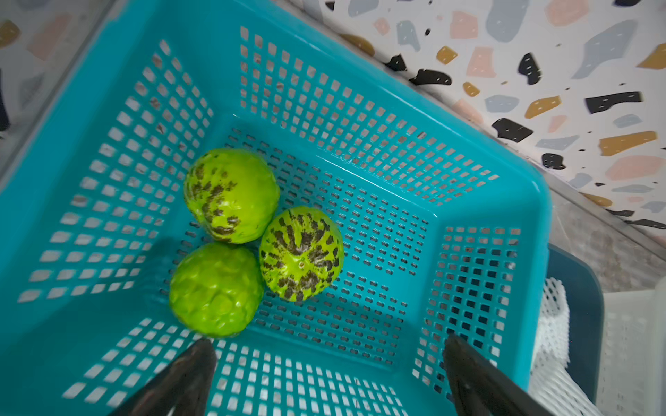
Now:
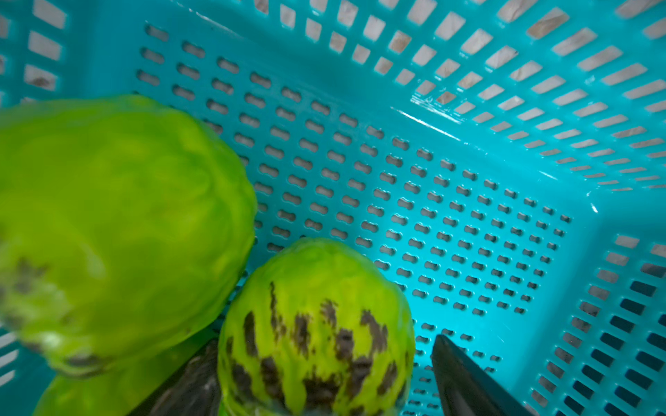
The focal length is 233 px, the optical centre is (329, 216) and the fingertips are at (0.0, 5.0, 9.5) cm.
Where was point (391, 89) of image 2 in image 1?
[332, 156]
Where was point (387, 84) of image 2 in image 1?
[330, 154]
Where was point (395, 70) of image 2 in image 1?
[334, 150]
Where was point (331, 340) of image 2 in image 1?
[310, 223]
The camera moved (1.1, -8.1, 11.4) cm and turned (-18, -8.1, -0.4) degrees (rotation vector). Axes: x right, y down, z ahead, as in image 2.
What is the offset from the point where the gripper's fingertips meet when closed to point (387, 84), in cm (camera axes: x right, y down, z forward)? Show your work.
Match in image 1: (330, 154)
Lens distortion: small, but non-square pixels can throw off triangulation
Estimated depth: about 10.4 cm
Right of the camera: about 2.6 cm
Down from the camera: about -5.5 cm
From the fingertips = (right, down, depth) - fingertips = (2.6, -5.5, 10.4) - (0.0, 5.0, 9.5) = (2.6, -10.5, 0.9) cm
Between the fingers? no
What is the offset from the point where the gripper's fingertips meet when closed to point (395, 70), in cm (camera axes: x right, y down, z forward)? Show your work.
Match in image 1: (334, 150)
Lens distortion: small
Corrected for the turn = (334, 150) rotated by (18, 8.1, 0.4) degrees = (372, 58)
Parallax in x = 372 - 395 = -23 px
Pixels from centre = 372 - 329 = 43 px
Depth = (focal length * move right - pixels from centre * move ahead) / parallax = (233 * 1.1 - 43 * 11.4) / (-23) = (256.3 - 490.2) / (-23) = -233.9 / (-23) = 10.2 cm
Right of the camera: about 2.9 cm
Down from the camera: about -6.0 cm
From the fingertips = (right, down, depth) - fingertips = (2.9, -6.0, 10.2) - (0.0, 5.0, 9.5) = (2.9, -11.0, 0.7) cm
Between the fingers? no
